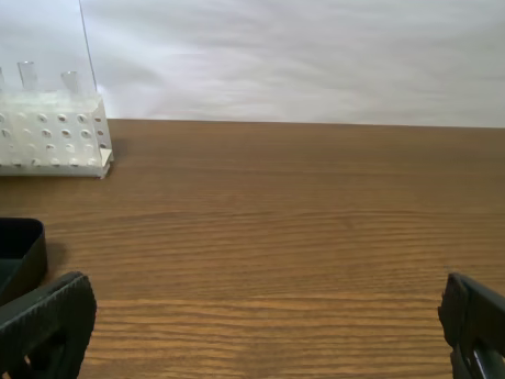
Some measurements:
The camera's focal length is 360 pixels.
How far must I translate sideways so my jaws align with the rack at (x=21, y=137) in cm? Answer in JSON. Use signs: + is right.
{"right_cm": -31.2}
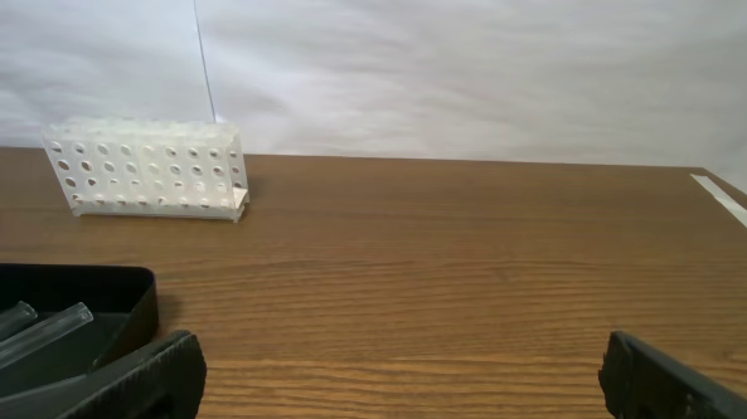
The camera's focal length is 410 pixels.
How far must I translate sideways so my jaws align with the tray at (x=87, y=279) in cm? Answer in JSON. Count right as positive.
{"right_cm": -25.2}
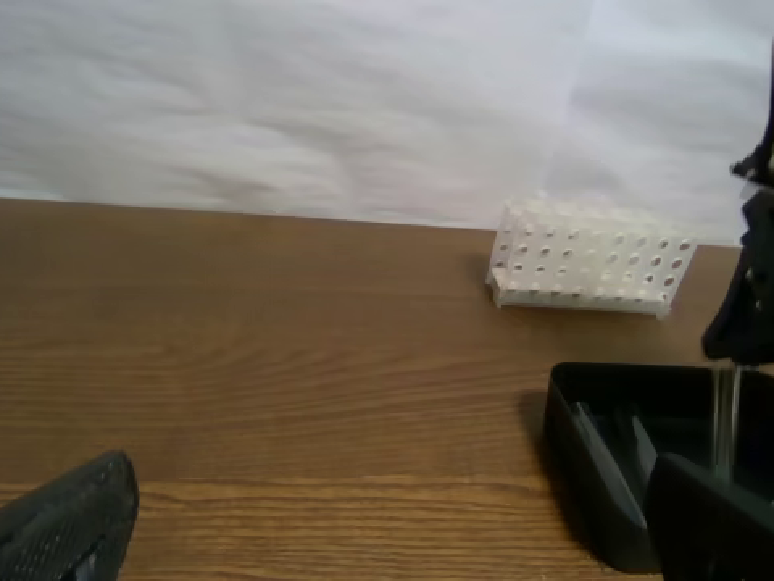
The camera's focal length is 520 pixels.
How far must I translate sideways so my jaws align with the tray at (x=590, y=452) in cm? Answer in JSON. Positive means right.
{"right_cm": 11.1}
